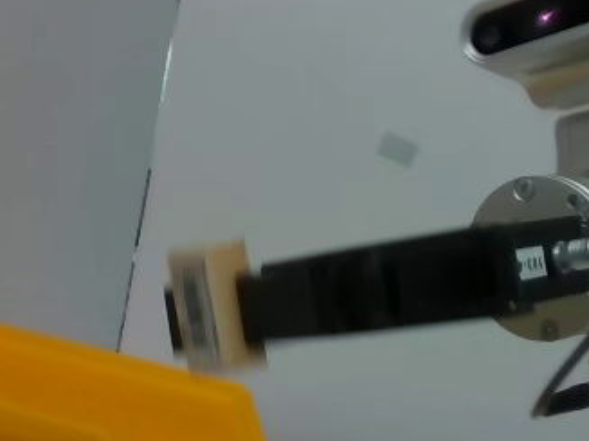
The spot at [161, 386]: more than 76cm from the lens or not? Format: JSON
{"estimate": false}
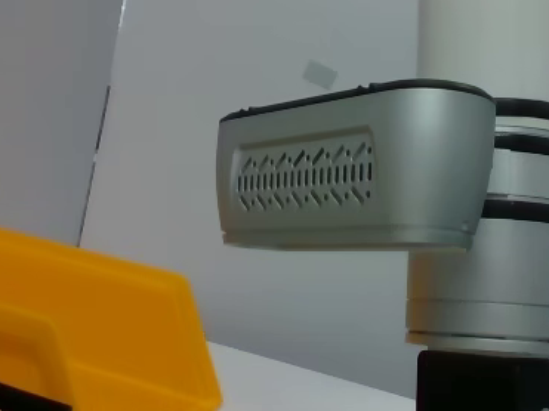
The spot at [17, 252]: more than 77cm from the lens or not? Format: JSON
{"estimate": false}
